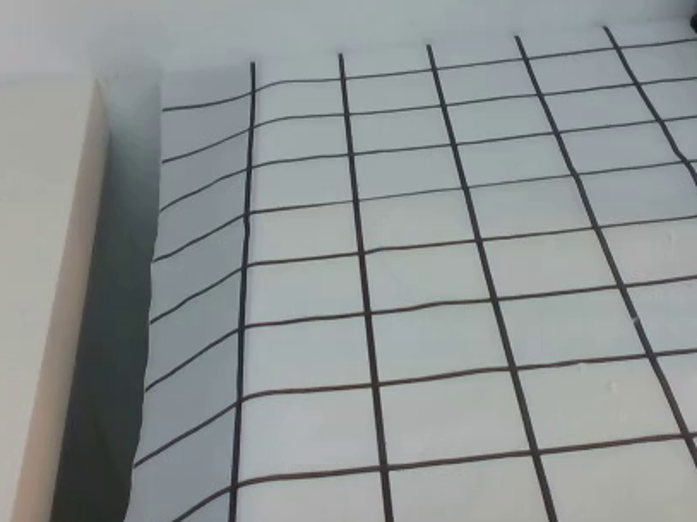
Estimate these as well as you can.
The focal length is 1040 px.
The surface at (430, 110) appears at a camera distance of 51.6 centimeters.
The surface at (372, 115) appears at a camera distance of 51.8 centimeters.
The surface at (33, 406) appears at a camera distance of 37.3 centimeters.
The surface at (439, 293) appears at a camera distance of 39.5 centimeters.
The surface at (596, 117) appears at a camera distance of 49.1 centimeters.
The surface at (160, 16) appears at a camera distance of 56.7 centimeters.
